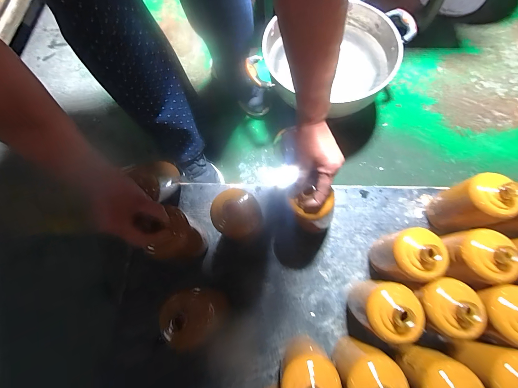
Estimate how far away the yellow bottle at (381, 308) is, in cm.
44.4
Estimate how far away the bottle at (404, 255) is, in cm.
47.3
